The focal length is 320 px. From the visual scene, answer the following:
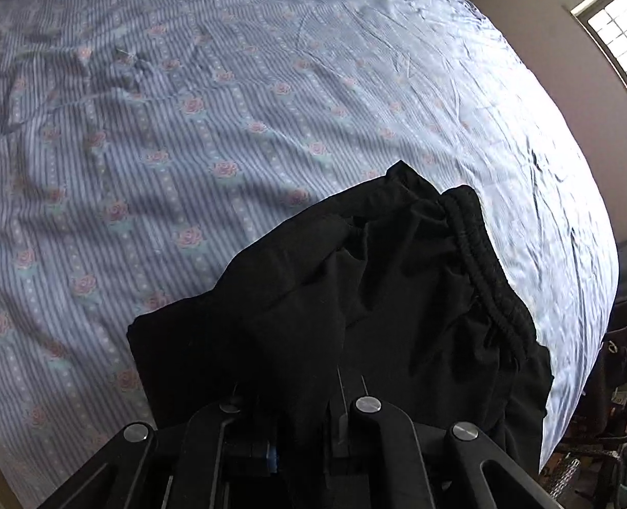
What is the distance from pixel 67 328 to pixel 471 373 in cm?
32.3

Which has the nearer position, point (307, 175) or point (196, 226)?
point (196, 226)

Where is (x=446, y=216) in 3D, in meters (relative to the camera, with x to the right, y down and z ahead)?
(0.098, -0.029, 0.218)

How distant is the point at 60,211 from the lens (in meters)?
0.215

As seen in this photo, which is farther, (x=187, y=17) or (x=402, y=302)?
(x=187, y=17)

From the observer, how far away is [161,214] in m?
0.248

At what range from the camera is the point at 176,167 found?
10.42 inches

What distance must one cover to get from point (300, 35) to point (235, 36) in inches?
3.90

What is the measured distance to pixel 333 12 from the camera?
43.4cm

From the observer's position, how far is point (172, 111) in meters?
0.279

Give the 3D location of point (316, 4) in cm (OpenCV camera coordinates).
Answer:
(1.0, -43.9, 42.5)

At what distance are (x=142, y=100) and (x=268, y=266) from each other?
28.5 cm

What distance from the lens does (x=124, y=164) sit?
24.8 centimetres

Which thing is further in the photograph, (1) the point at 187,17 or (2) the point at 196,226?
(1) the point at 187,17

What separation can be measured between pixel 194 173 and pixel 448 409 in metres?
0.290

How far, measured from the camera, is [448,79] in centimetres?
49.6

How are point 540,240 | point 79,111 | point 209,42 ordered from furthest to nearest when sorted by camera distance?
point 540,240 > point 209,42 > point 79,111

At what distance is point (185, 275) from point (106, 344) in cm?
9.0

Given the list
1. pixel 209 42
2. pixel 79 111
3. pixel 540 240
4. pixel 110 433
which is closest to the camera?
pixel 110 433

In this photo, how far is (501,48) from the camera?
818 mm

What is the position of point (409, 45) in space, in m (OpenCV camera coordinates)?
(0.186, -0.397, 0.484)

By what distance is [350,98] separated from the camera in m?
0.371

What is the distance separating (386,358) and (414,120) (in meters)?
0.355
